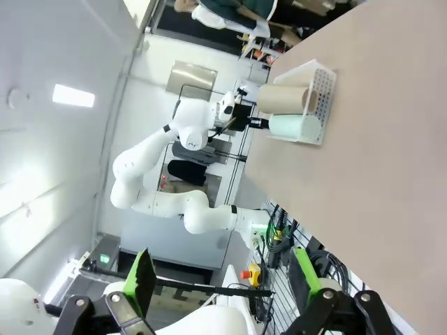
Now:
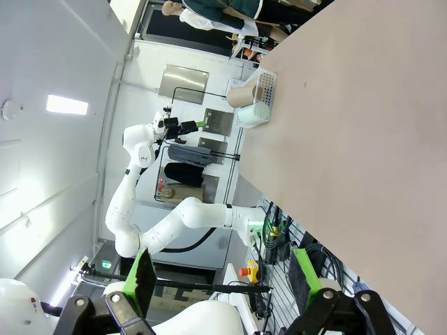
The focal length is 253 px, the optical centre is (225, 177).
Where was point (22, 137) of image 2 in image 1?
[27, 127]
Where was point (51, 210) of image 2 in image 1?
[53, 201]
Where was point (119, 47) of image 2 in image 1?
[129, 41]
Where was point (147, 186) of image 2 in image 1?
[150, 182]
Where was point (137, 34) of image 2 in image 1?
[147, 28]
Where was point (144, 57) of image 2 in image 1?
[154, 52]
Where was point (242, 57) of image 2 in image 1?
[251, 58]
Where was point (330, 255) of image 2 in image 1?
[336, 262]
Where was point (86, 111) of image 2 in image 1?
[93, 103]
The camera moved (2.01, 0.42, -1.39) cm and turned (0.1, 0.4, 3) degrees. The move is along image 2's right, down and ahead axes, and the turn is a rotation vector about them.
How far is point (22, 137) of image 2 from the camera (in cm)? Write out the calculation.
In image 1: (27, 127)
Lens distortion: too large to triangulate
Estimated depth ≈ 179.7 cm
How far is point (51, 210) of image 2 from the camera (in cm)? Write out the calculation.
In image 1: (53, 201)
Lens distortion: too large to triangulate
Estimated depth ≈ 246.4 cm
